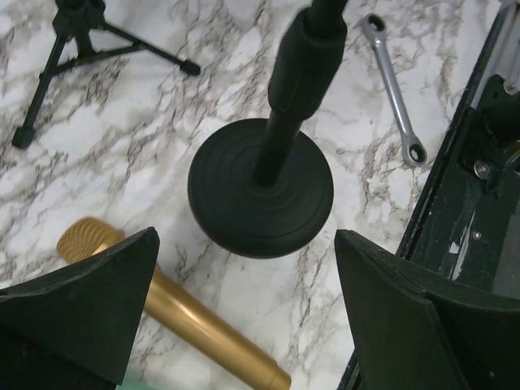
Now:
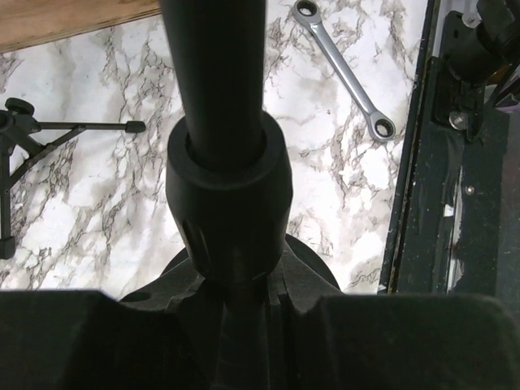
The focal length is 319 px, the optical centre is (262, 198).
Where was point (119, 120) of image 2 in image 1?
[176, 56]
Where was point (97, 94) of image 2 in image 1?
[161, 25]
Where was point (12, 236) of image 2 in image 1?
[32, 129]
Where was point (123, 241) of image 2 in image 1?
[145, 173]
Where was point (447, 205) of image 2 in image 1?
[453, 243]
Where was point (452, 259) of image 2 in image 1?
hidden
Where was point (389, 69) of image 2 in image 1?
[432, 104]
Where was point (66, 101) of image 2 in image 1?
[128, 21]
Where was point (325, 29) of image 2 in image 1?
[386, 48]
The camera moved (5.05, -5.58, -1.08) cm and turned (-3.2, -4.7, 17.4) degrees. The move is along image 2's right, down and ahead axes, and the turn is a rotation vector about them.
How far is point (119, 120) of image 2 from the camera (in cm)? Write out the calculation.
In image 1: (176, 56)
Lens distortion: small
With the camera's turn undone = (176, 56) rotated by (3.2, 4.7, -17.4) degrees = (161, 67)
Shift in y = 67 - 120 = -53 px
Pixels from centre = 67 - 198 = -131 px
Depth = (focal length · move down - pixels from centre · move ahead) / shift = (319 · (-5.58) - (-131) · (-1.08)) / (-53) = (-1780.02 - 141.48) / (-53) = -1921.5 / (-53) = 36.3 cm
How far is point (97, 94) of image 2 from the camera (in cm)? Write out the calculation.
In image 1: (161, 25)
Lens distortion: small
With the camera's turn undone = (161, 25) rotated by (3.2, 4.7, -17.4) degrees = (137, 42)
Shift in y = 42 - 94 = -52 px
Pixels from centre = 42 - 198 = -156 px
Depth = (focal length · move down - pixels from centre · move ahead) / shift = (319 · (-5.58) - (-156) · (-1.08)) / (-52) = (-1780.02 - 168.48) / (-52) = -1948.5 / (-52) = 37.5 cm
